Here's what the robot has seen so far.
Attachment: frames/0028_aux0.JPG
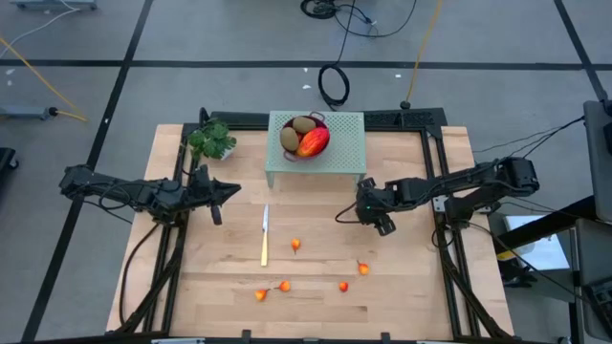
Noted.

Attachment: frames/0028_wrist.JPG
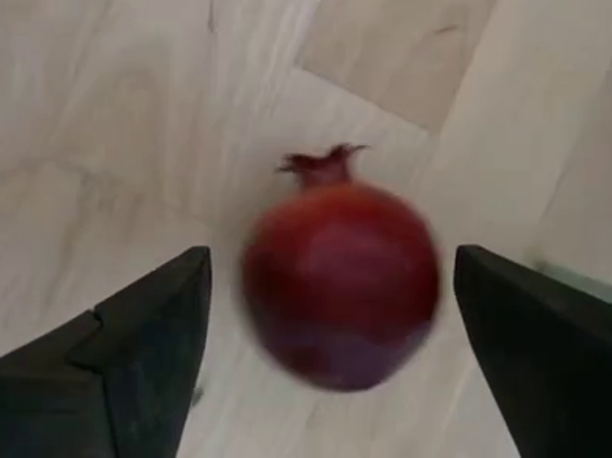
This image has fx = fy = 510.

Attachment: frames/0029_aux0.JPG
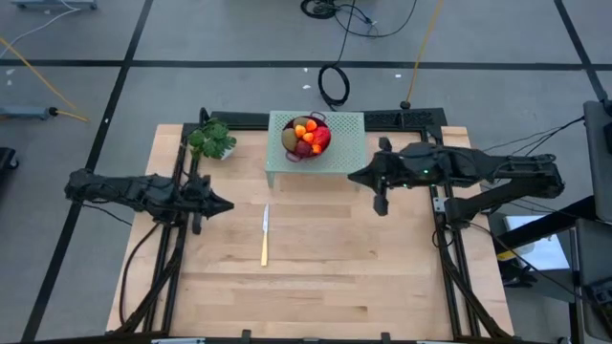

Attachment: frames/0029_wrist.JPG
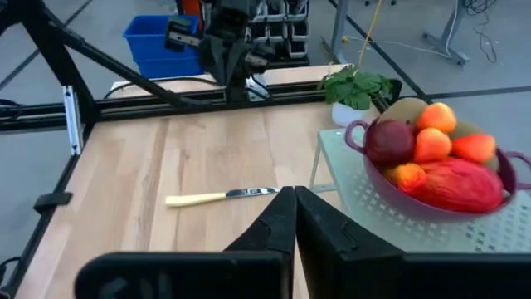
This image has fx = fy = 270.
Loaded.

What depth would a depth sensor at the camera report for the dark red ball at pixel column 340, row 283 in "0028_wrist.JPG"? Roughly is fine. 103 millimeters from the camera.
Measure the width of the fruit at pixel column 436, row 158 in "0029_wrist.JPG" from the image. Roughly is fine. 32 millimeters wide.
